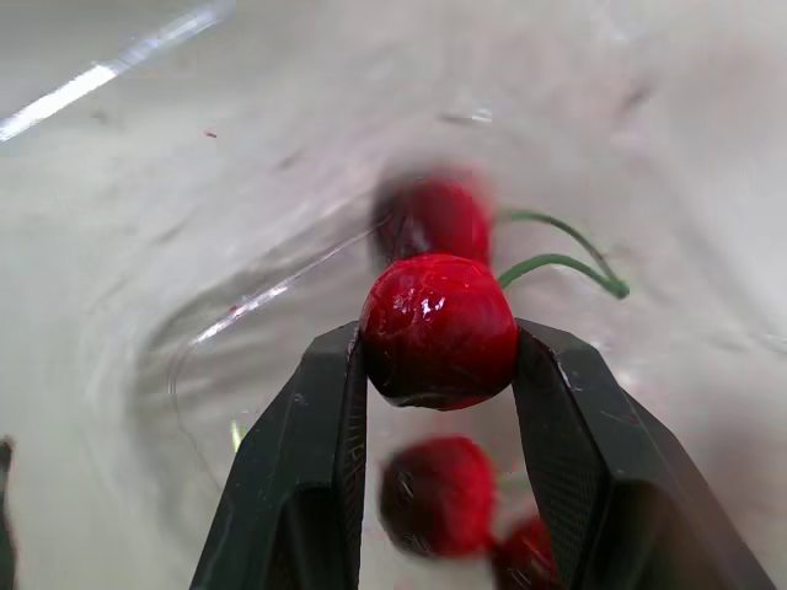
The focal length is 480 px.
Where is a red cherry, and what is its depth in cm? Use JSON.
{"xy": [438, 326], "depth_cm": 8.3}
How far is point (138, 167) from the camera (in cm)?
15.4
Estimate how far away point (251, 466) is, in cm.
6.2
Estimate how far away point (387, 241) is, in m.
0.139
